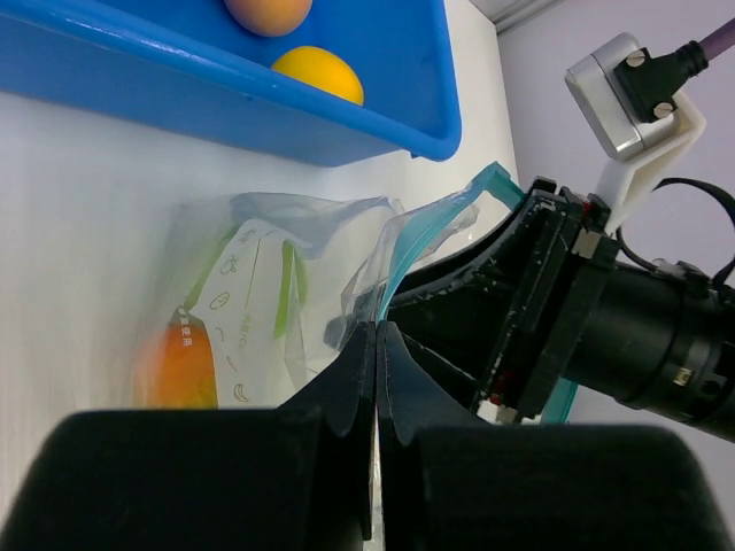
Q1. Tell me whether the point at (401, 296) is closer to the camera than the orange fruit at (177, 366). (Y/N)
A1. Y.

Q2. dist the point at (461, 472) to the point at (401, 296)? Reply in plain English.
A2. ~16.7 centimetres

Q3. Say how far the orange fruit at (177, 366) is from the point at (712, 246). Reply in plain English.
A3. 67.6 centimetres

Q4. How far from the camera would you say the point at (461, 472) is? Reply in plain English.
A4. It's roughly 3.2 centimetres from the lens.

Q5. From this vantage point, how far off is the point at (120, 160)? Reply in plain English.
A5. 29.3 centimetres.

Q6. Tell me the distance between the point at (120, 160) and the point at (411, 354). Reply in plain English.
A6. I'd say 23.6 centimetres.

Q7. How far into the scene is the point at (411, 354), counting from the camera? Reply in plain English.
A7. Approximately 19.4 centimetres.

